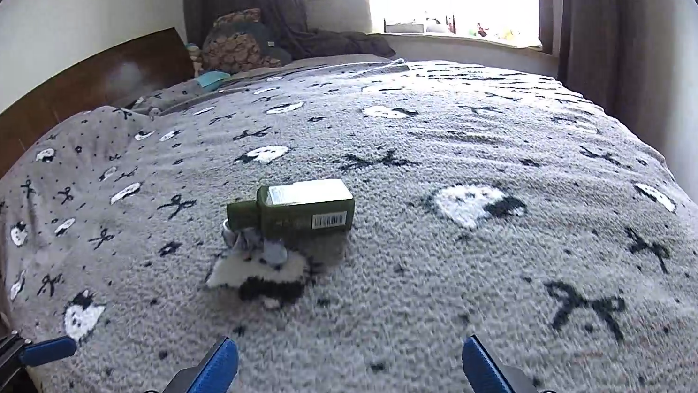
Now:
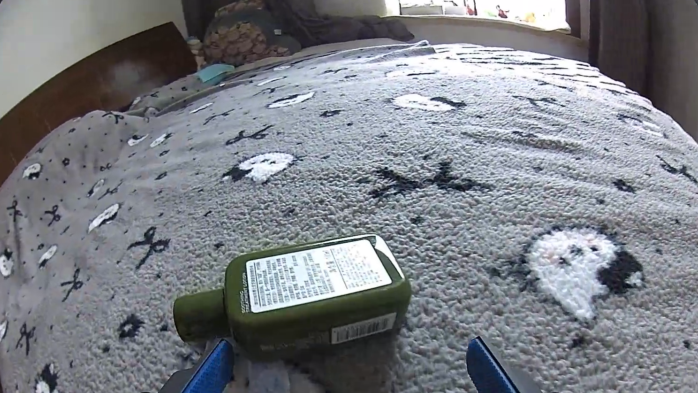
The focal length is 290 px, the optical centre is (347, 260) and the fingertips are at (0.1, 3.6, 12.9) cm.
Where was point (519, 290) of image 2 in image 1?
[425, 213]
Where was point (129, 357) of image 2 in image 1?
[171, 263]
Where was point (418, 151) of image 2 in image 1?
[374, 144]
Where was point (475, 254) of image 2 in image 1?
[399, 196]
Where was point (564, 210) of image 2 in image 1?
[468, 175]
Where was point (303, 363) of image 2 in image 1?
[294, 246]
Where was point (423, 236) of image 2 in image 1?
[369, 188]
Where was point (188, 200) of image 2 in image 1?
[207, 176]
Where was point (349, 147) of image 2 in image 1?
[328, 142]
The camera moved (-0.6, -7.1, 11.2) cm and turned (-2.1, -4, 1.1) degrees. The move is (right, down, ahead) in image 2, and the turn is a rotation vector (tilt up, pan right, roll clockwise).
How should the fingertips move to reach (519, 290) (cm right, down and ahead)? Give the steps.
Match in image 1: (425, 213)
Lens distortion: too large to triangulate
Depth by eye ~ 13.7 cm
Right of the camera ~ 9.4 cm
Down from the camera ~ 1.6 cm
From the fingertips = (right, down, depth) - fingertips = (9.4, 1.6, 13.7) - (0.1, 3.6, 12.9) = (9.3, -2.0, 0.8) cm
Would the fingertips close on that exact spot? no
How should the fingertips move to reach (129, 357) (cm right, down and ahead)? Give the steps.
Match in image 1: (171, 263)
Lens distortion: too large to triangulate
Depth by eye ~ 15.3 cm
Right of the camera ~ -15.4 cm
Down from the camera ~ 6.8 cm
From the fingertips = (right, down, depth) - fingertips = (-15.4, 6.8, 15.3) - (0.1, 3.6, 12.9) = (-15.5, 3.2, 2.4) cm
Would the fingertips close on that exact spot? no
